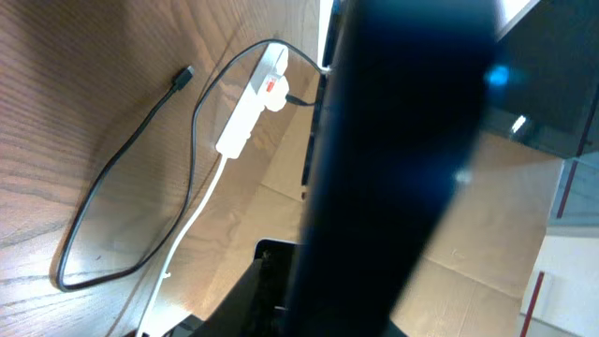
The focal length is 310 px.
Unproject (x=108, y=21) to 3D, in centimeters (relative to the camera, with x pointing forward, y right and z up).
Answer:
(20.7, -13.4, 10.1)

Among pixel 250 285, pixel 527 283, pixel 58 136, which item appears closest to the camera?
pixel 250 285

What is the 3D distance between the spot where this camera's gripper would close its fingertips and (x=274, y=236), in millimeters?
813

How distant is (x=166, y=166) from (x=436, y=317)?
2.529 feet

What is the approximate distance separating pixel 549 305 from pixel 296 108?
2.825 meters

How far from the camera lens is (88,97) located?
21.8cm

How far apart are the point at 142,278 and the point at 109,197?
19.9cm

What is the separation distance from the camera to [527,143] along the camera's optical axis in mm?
851

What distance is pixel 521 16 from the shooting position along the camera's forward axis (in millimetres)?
523

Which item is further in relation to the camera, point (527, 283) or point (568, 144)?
point (568, 144)

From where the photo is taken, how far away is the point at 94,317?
0.353 metres

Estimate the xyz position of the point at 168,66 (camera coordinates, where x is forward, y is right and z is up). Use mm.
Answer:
(286, -127, 97)

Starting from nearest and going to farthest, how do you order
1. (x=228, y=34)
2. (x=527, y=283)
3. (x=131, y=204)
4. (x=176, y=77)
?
1. (x=176, y=77)
2. (x=131, y=204)
3. (x=228, y=34)
4. (x=527, y=283)

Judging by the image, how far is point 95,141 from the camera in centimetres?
24.3

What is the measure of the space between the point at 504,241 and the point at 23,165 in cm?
96.3

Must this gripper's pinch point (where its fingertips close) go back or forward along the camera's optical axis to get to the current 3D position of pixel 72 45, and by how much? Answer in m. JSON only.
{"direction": "forward", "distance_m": 0.096}

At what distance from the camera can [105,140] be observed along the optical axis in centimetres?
25.2

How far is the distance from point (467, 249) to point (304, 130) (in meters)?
0.561

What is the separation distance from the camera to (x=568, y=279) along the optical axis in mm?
2306

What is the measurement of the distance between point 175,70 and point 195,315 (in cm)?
76.4

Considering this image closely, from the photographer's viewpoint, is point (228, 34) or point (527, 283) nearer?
point (228, 34)

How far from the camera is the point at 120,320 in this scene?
16.52 inches

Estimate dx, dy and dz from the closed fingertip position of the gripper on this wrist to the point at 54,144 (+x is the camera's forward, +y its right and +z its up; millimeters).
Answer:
(114, -171, 51)

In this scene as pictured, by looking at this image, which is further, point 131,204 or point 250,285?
point 131,204

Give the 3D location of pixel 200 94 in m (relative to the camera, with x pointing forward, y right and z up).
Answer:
(0.365, -0.121, 0.090)

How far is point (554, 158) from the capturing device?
0.841m

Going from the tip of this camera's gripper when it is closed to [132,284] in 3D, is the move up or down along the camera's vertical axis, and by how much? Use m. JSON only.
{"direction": "down", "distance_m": 0.123}
